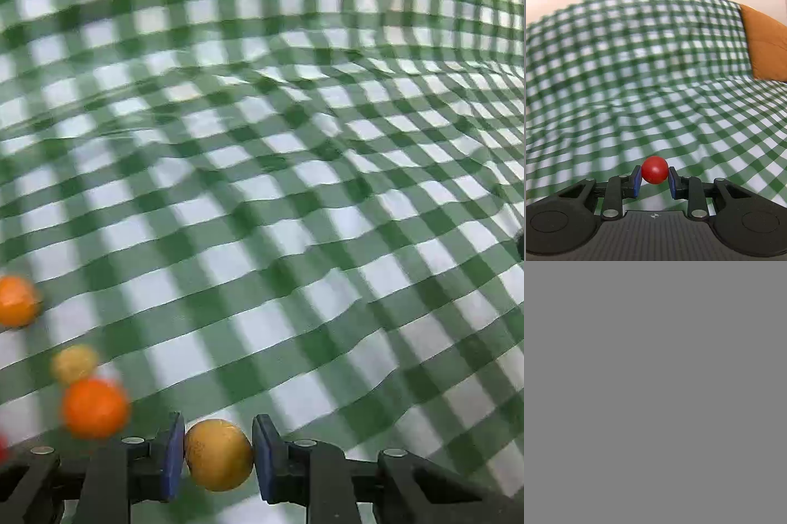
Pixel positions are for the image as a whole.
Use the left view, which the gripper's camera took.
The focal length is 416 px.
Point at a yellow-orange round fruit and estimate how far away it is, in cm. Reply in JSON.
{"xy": [218, 454], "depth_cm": 12.6}
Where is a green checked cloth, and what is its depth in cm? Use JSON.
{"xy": [232, 201], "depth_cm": 33.1}
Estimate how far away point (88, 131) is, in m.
0.372
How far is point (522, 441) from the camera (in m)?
0.225
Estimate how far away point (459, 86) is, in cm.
45.3
